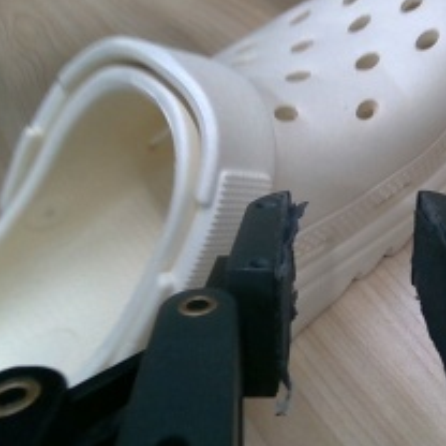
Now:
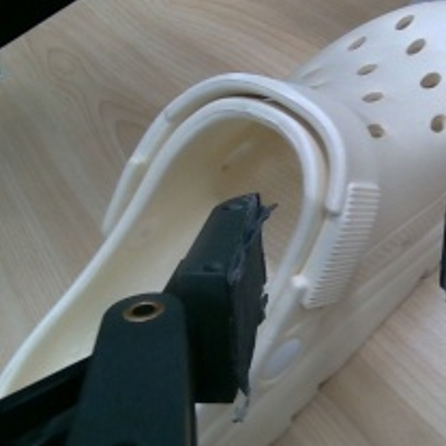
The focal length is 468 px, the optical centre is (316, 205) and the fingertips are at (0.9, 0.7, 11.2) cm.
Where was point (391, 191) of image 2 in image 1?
[299, 182]
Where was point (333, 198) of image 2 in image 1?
[201, 186]
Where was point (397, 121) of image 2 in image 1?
[318, 104]
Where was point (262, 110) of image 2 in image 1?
[144, 82]
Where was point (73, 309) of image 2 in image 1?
out of view
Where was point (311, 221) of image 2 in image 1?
[182, 213]
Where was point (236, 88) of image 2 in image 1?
[123, 56]
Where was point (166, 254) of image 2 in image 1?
[79, 236]
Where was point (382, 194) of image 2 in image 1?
[275, 185]
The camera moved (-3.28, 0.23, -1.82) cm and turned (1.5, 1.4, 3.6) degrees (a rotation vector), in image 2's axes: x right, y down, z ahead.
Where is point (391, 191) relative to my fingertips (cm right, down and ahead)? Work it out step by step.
Same point in image 1: (299, 182)
Lens distortion: small
Without the rotation = (299, 182) rotated by (-1.5, -1.4, -3.6) degrees = (287, 196)
Parallax in x = 287 - 391 = -104 px
Pixels from centre = 287 - 316 = -29 px
Depth = (focal length * move right - pixels from centre * move ahead) / parallax = (468 * (-3.28) - (-29) * (-1.82)) / (-104) = (-1535.04 - 52.78) / (-104) = -1587.82 / (-104) = 15.3 cm
Right of the camera = (x - centre x) * depth / focal length = (391 - 316) * 15.3 / 468 = 2.5 cm
Down from the camera = (y - centre y) * depth / focal length = (191 - 205) * 15.3 / 468 = -0.5 cm
From the fingertips = (right, down, depth) - fingertips = (2.5, -0.5, 15.3) - (0.9, 0.7, 11.2) = (1.6, -1.2, 4.1) cm
Between the fingers? no
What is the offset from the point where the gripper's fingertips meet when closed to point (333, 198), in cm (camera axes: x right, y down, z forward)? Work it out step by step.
Same point in image 1: (201, 186)
Lens distortion: small
Without the rotation = (201, 186) rotated by (-1.5, -1.4, -3.6) degrees = (188, 206)
Parallax in x = 188 - 333 = -145 px
Pixels from centre = 188 - 316 = -128 px
Depth = (focal length * move right - pixels from centre * move ahead) / parallax = (468 * (-3.28) - (-128) * (-1.82)) / (-145) = (-1535.04 - 232.96) / (-145) = -1768 / (-145) = 12.2 cm
Right of the camera = (x - centre x) * depth / focal length = (333 - 316) * 12.2 / 468 = 0.4 cm
Down from the camera = (y - centre y) * depth / focal length = (198 - 205) * 12.2 / 468 = -0.2 cm
From the fingertips = (right, down, depth) - fingertips = (0.4, -0.2, 12.2) - (0.9, 0.7, 11.2) = (-0.5, -0.9, 1.0) cm
Between the fingers? maybe
